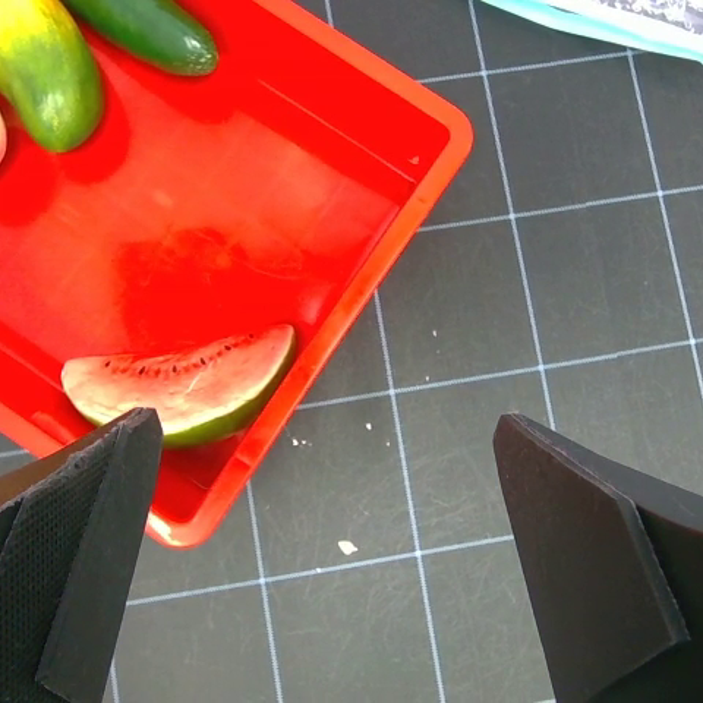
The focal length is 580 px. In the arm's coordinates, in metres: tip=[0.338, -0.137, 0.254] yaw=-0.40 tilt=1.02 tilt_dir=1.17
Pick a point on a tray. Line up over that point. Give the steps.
Tray: pixel (243, 198)
Going straight down, the gripper lands at: (327, 432)
Offset right in the image ≈ -0.058 m
Offset up in the image ≈ 0.161 m
Image right, in the arm's axes = (cos(yaw), sin(yaw)) = (cos(-0.40), sin(-0.40)) = (0.921, -0.389)
Image up, in the arm's axes = (-sin(yaw), cos(yaw)) = (0.389, 0.921)
Move = offset right * image right + offset up * image up = -0.058 * (0.921, -0.389) + 0.161 * (0.389, 0.921) = (0.009, 0.171) m
Target = tip + move = (0.338, -0.137) + (0.009, 0.171) = (0.347, 0.034) m
Distance to move = sqrt(0.009^2 + 0.171^2) = 0.171 m
Lined up already (within 0.02 m)? 0.171 >= 0.02, so no
